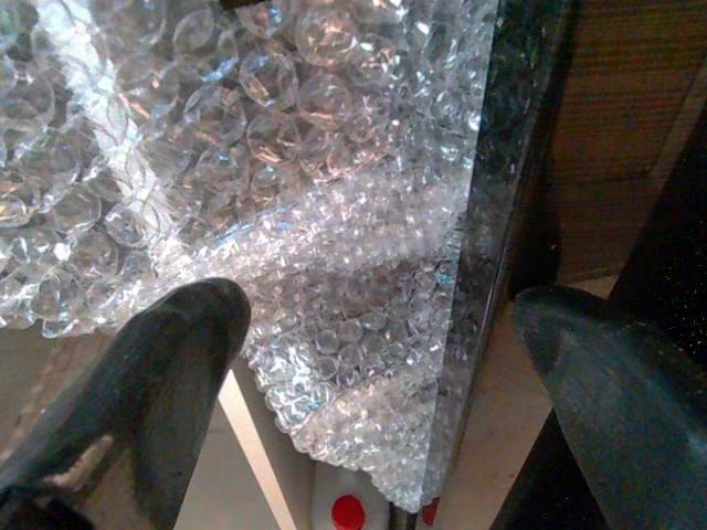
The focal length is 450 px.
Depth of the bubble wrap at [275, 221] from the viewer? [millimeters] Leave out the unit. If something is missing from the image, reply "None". 110
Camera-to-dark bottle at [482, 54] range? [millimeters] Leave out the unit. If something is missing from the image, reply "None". None
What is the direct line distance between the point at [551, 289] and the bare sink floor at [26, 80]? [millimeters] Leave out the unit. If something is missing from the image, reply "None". None
